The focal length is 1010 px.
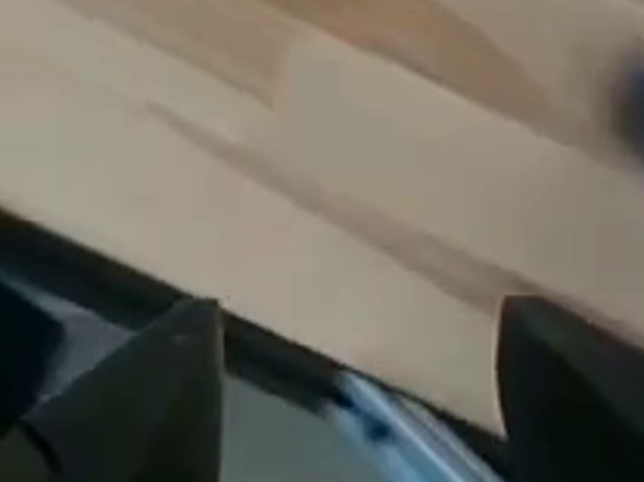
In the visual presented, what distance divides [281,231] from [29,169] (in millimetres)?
85

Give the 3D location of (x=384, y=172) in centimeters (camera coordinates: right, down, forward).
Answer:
(1.9, -2.2, 32.0)

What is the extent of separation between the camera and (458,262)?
1.080 ft

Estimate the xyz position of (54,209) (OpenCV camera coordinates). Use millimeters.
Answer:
(-88, -11, 332)

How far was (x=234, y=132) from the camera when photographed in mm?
319

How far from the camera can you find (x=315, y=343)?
1.120 feet

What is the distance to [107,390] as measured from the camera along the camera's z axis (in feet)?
0.270

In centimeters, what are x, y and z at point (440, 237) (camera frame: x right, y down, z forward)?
(3.7, -0.2, 32.7)

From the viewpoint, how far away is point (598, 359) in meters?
0.091

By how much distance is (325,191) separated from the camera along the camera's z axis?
32.3 cm

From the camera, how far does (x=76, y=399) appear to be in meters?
0.080

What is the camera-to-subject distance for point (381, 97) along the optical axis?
312 millimetres

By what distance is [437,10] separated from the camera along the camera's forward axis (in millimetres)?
301

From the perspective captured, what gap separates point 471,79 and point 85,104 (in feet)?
0.397

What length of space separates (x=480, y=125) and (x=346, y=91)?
4.2 cm

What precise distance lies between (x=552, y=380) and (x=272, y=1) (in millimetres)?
229
